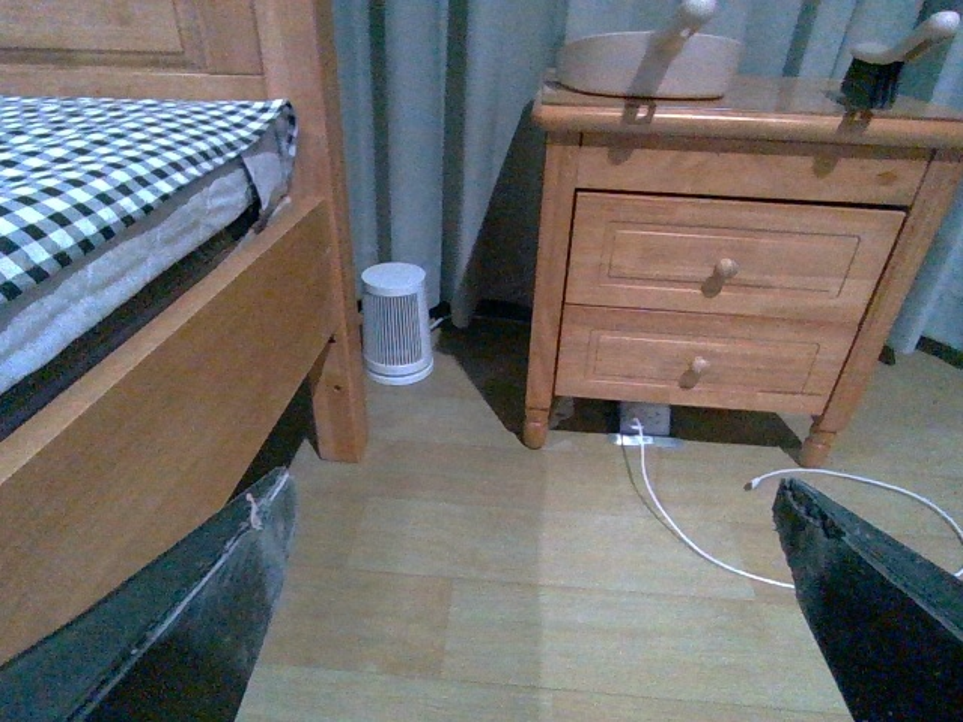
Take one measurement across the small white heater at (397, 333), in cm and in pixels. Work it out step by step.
Physical span ≈ 20.7 cm
Edges: (395, 262), (399, 383)
Span in the image = sqrt((399 - 395)^2 + (383 - 262)^2) = 121 px
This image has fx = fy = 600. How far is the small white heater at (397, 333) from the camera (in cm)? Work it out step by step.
Depth = focal length * physical span / span in the image = 600 * 20.7 / 121 = 102.6 cm
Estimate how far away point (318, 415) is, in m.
0.839
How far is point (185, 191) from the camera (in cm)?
43.2
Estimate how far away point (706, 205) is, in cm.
71.0
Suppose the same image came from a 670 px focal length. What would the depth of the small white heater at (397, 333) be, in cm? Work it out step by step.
Depth = focal length * physical span / span in the image = 670 * 20.7 / 121 = 114.6 cm
